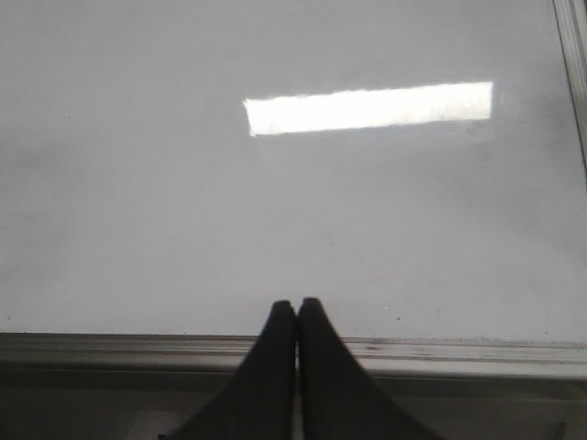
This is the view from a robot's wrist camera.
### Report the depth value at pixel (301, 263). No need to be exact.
11 inches

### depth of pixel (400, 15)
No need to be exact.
12 inches

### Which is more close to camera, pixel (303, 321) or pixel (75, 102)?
Pixel (303, 321)

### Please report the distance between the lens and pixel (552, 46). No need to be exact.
12 inches

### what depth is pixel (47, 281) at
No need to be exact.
11 inches

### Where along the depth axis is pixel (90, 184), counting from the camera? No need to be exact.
12 inches

